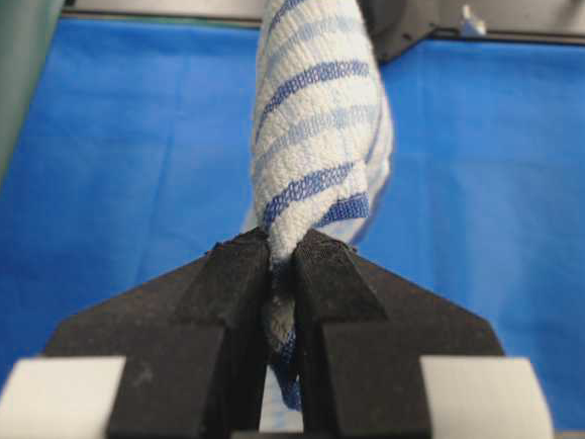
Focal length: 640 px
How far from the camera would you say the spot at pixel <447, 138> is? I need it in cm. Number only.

67.9

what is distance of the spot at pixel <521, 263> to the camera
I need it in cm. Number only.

61.7

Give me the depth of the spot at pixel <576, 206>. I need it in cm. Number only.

64.3

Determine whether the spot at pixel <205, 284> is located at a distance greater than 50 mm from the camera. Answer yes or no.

Yes.

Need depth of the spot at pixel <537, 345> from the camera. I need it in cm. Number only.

57.9

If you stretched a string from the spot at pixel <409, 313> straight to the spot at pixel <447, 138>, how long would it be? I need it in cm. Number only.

60.9

